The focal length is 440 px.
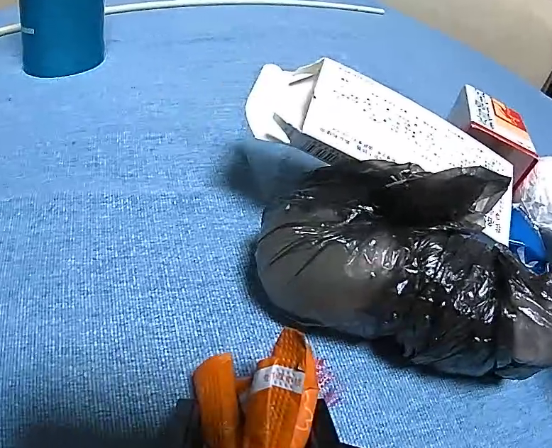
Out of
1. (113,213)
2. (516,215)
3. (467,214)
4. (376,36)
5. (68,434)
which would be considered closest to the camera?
(68,434)

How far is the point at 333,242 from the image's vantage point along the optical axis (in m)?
0.136

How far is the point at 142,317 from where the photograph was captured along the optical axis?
5.72 inches

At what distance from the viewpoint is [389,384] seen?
5.75 inches

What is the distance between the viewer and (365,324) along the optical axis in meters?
0.137

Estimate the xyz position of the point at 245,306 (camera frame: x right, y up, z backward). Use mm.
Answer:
(-11, -30, -159)

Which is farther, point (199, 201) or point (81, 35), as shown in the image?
point (81, 35)

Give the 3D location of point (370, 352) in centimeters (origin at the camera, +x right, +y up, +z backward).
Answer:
(3.6, -4.7, -15.4)

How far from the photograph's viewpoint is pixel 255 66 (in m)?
0.331

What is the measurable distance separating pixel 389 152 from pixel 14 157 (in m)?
0.183

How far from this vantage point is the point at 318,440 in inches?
3.59

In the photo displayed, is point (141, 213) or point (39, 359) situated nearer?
point (39, 359)

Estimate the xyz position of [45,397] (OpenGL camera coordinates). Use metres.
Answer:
(-0.072, -0.052, -0.115)

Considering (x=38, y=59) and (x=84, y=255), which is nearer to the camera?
(x=84, y=255)

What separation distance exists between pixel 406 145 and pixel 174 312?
10.9cm

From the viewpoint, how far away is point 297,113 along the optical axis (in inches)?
6.31

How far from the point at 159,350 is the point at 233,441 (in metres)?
0.054

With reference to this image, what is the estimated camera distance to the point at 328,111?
0.161 m

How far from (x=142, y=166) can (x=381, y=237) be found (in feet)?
0.420

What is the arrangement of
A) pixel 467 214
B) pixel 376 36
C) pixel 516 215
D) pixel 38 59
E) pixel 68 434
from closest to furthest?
pixel 68 434 → pixel 467 214 → pixel 516 215 → pixel 38 59 → pixel 376 36

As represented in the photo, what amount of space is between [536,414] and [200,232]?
0.165 meters

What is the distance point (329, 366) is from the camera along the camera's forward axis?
146 mm

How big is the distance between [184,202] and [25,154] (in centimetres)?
9.5
